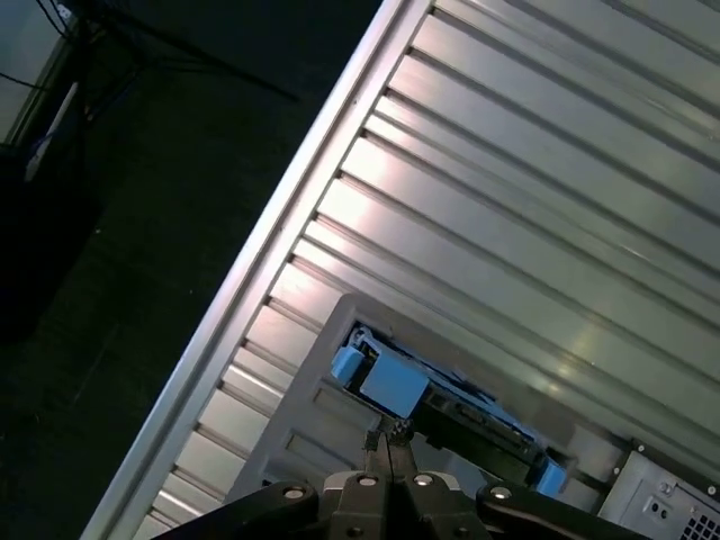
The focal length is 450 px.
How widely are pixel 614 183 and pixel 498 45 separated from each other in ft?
0.490

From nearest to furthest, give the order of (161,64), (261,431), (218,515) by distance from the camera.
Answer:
(218,515) → (261,431) → (161,64)

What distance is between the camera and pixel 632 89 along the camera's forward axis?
364 millimetres

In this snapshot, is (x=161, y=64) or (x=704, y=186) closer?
(x=704, y=186)

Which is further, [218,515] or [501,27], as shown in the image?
[501,27]

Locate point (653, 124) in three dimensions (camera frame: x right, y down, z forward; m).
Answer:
(0.243, -0.125, 0.363)

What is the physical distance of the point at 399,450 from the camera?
151 millimetres

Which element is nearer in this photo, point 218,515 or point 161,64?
point 218,515

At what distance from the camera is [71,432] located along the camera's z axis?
1.163 meters

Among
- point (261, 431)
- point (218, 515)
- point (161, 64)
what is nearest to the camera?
point (218, 515)

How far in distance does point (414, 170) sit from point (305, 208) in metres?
0.095

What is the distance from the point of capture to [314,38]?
1.187m

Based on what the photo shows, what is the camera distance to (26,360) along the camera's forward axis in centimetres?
116.4

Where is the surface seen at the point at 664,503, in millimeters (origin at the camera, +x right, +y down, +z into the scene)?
(220, 164, 317)

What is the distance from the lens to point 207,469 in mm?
361

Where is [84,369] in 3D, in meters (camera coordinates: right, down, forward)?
(-0.721, 0.246, 1.165)

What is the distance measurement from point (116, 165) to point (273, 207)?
1022 mm

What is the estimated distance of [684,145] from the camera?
0.362m

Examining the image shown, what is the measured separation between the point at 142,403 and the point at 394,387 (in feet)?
3.777

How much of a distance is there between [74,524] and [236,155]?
1.061 metres

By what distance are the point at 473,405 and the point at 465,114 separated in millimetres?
249

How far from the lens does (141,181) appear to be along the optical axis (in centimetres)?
117.6

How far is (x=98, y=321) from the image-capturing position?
1.166 metres
